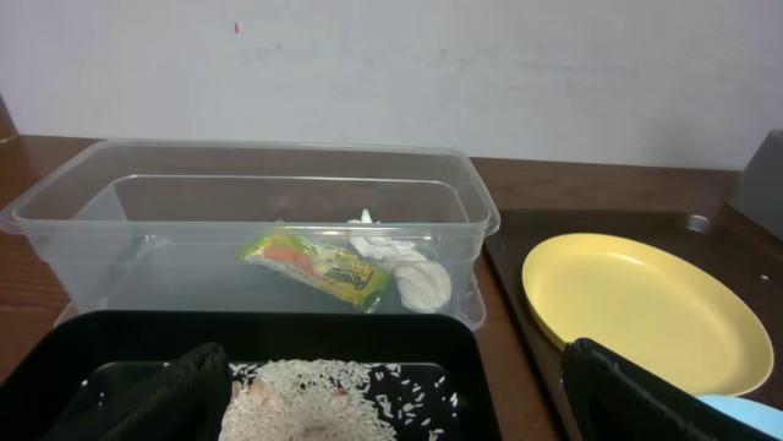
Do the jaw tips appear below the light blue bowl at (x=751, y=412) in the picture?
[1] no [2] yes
[1] no
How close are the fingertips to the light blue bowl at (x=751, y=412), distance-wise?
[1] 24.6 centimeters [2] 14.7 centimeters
[1] 24.6 centimeters
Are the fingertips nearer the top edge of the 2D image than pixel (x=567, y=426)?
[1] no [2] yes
[2] yes
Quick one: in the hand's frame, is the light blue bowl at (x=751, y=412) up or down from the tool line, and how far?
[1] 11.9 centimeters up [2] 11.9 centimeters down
[2] 11.9 centimeters down
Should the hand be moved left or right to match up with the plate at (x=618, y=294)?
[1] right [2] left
[1] right
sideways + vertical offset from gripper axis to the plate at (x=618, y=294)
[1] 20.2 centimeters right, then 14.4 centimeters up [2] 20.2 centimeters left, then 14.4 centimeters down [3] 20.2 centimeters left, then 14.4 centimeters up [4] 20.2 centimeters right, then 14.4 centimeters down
[4] 20.2 centimeters right, then 14.4 centimeters down
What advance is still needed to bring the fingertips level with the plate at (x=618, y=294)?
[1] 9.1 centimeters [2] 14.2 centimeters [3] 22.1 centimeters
[3] 22.1 centimeters
